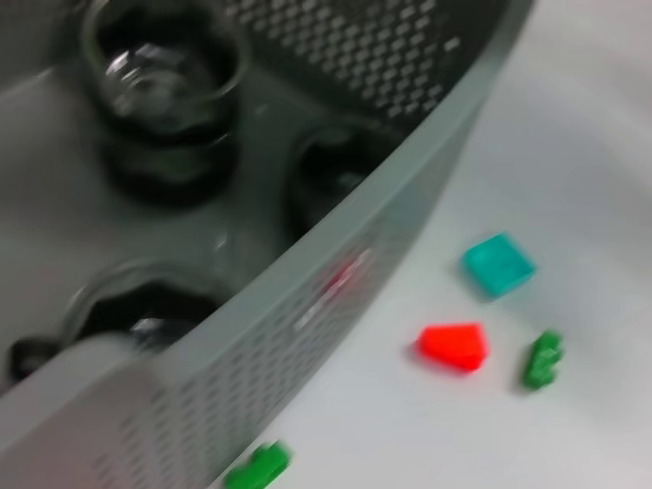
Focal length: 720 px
Calling sorted(objects, key=lambda o: o.y) on pixel coordinates with y pointing down, which is first, the teal square seen at [500, 266] or the small red block seen at [455, 345]?
[1] the small red block
[2] the teal square
Answer: [2]
Would the teal square seen at [500, 266] have to move leftward in the picture to reach its centre?
[1] no
[2] yes
Answer: [2]
Which image half, right or left, should the arm drop a lid in so it is on the other side from the teal square seen at [500, 266]?
[1] right
[2] left
Answer: [2]
Turning the photo upside down by spinning it 180 degrees, on which side would the small red block seen at [455, 345] appear, right or left?
[1] right
[2] left
Answer: [2]
